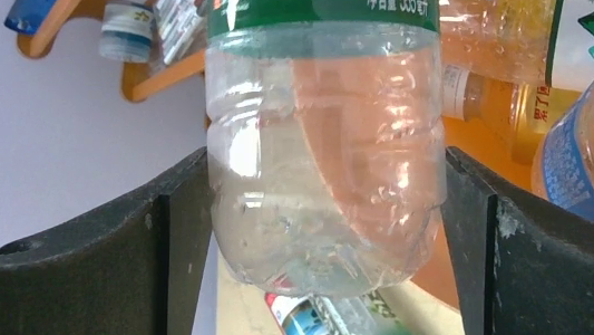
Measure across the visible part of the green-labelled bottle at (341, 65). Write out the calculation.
True size ≈ 5.7 cm
Edge pixels: (205, 65), (440, 65)
Size in the image = 440 - 205 = 235 px
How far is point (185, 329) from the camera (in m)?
0.117
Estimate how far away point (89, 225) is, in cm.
8.8
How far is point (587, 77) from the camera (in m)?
0.170
